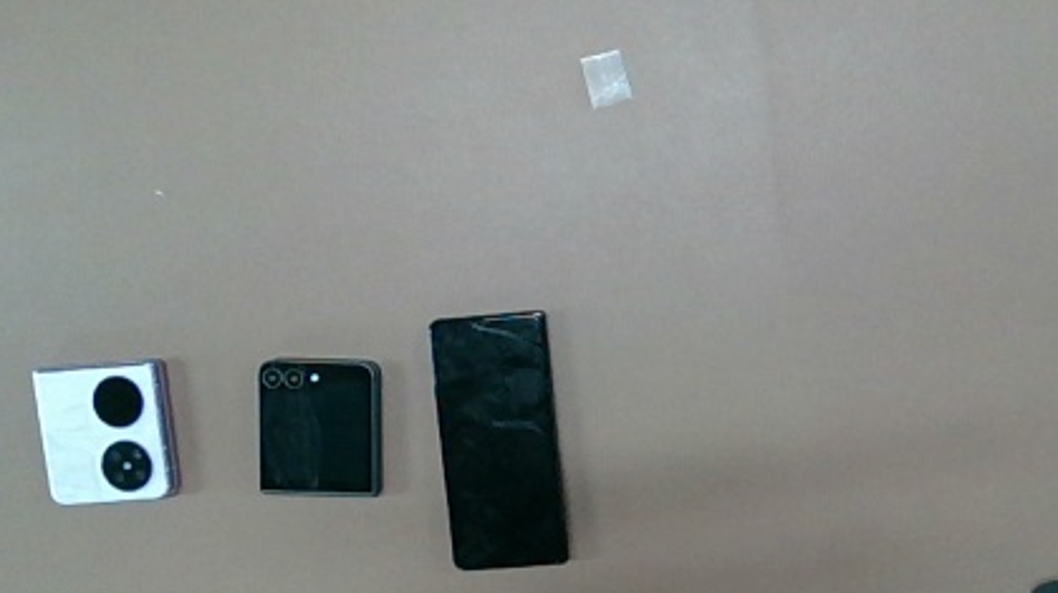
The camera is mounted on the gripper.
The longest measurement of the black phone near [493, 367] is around 15 centimetres.
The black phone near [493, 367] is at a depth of 59 centimetres.
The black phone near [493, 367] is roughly 7 centimetres across.
